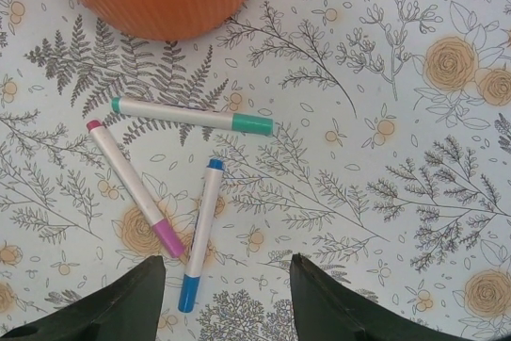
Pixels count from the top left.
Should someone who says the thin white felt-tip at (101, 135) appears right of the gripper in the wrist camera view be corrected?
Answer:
yes
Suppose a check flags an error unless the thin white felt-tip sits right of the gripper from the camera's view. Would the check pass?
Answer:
no
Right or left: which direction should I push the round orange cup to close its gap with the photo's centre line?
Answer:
right
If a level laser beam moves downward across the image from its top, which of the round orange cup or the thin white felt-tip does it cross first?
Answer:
the round orange cup
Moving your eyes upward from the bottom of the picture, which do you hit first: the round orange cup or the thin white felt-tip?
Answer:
the thin white felt-tip
